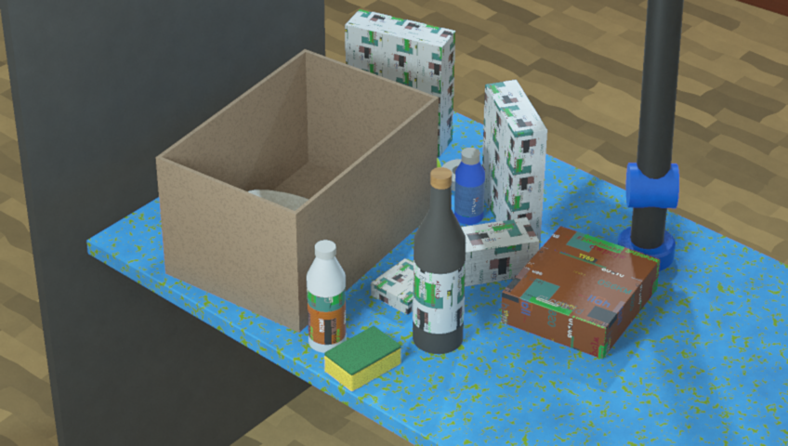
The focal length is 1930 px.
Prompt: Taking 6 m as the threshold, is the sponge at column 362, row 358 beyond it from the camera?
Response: no

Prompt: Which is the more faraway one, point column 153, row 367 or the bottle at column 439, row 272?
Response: point column 153, row 367

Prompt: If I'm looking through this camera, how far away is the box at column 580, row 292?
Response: 2.90 m

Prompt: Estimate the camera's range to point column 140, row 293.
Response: 3.45 m

